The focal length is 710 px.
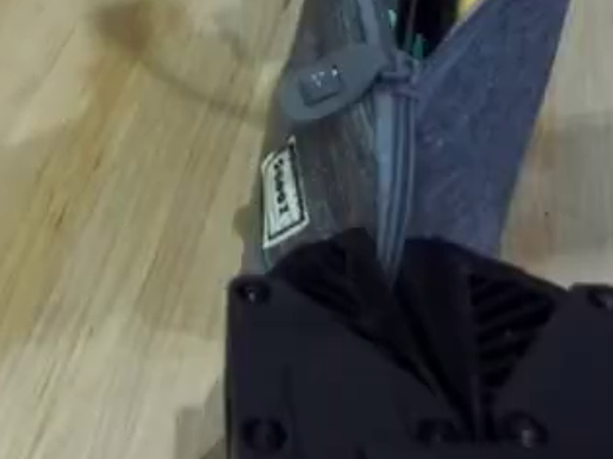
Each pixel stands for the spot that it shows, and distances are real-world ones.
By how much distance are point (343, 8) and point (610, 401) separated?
0.491ft

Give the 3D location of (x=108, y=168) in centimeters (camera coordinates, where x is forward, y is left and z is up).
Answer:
(28.3, 8.2, 2.5)

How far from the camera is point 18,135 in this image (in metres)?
0.28

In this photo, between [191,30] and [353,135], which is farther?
[191,30]

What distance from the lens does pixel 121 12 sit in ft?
1.09

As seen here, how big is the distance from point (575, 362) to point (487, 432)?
2.3cm

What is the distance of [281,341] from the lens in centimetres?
12.9

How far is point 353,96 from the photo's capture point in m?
0.21

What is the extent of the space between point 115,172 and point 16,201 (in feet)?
0.14

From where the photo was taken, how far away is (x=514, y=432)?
110 mm

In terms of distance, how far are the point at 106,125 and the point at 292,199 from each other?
0.11m

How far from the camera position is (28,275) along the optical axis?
25.2 cm

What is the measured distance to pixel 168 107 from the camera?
1.005ft

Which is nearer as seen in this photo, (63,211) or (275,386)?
(275,386)

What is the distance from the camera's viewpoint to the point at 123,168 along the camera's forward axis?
285 mm

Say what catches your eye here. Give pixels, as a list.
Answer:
- bag (450, 111)

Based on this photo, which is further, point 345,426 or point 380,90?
point 380,90

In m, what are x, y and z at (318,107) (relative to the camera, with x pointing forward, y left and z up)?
(0.220, -0.003, 0.038)
